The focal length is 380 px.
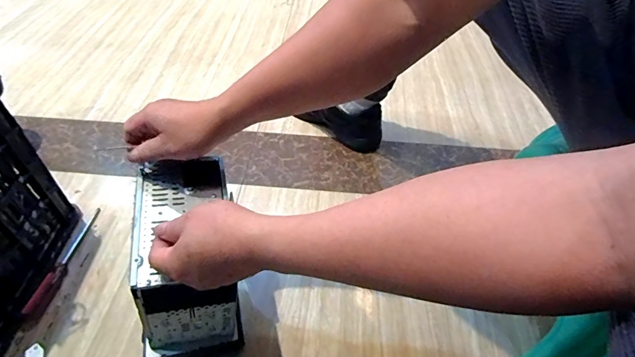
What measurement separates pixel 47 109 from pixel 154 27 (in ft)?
1.386

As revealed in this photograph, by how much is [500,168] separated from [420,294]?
0.093m

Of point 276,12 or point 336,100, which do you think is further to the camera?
point 276,12

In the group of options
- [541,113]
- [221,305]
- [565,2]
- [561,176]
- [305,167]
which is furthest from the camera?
[541,113]

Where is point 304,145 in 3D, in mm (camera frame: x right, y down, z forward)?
(-28, -70, 806)

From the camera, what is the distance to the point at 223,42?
109.6cm

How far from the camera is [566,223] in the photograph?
0.631 feet

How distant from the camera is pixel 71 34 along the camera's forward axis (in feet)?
3.646

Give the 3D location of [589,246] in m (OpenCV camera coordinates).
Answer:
(0.130, 0.032, 0.183)

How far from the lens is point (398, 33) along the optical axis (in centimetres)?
34.7

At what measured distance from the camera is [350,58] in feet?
1.185

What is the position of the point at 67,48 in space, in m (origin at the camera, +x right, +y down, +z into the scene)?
(-0.690, -0.360, 1.059)

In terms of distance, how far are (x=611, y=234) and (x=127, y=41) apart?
121.2 cm

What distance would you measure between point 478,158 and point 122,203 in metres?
0.696

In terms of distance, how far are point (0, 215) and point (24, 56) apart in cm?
72.8

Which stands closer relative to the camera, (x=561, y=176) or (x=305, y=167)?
(x=561, y=176)

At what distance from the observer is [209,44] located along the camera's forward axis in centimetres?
108.3

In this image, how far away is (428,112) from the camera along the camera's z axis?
0.889 metres

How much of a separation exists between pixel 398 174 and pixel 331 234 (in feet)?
1.653

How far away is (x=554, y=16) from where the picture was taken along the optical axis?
368 millimetres

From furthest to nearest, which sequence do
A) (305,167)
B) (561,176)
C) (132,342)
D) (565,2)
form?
(305,167), (132,342), (565,2), (561,176)

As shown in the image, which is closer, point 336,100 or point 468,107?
point 336,100

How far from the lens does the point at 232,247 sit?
1.012 feet
